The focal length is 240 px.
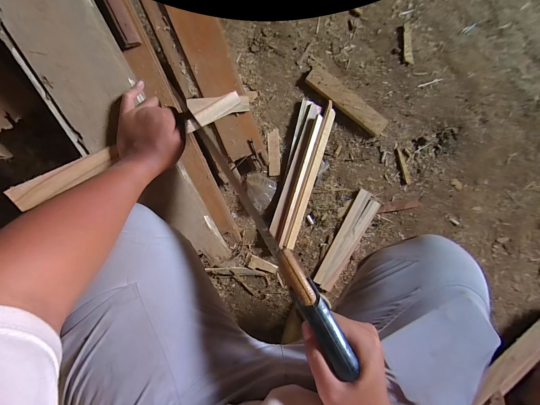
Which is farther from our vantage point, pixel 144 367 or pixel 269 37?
pixel 269 37

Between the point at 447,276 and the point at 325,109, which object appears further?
the point at 325,109

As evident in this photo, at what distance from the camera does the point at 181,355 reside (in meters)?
0.306

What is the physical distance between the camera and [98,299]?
283 mm

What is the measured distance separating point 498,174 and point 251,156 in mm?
749

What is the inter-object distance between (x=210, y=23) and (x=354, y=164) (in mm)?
483

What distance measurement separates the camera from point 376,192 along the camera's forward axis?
0.687 m

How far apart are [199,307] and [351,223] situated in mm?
470

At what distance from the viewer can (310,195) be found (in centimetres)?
66.3

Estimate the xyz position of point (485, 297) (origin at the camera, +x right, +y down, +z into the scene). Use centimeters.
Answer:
(32.4, 14.3, 35.8)

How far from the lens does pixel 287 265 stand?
28.2cm

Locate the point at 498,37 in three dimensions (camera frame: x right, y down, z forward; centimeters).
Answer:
(66.1, -47.8, 69.1)

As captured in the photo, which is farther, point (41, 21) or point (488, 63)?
point (488, 63)

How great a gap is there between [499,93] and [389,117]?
0.355m

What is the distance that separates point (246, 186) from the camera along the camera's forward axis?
0.636 meters

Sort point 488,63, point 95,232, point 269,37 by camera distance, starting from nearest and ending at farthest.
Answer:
1. point 95,232
2. point 269,37
3. point 488,63

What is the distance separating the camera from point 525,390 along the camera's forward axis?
0.744 m

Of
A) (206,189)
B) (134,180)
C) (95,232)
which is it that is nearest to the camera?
(95,232)

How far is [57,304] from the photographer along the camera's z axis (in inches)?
8.52

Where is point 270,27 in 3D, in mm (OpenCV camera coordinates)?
(2, -459, 625)

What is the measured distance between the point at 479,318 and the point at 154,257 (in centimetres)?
45.3

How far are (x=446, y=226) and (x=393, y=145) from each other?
0.294 m

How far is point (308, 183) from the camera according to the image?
646mm
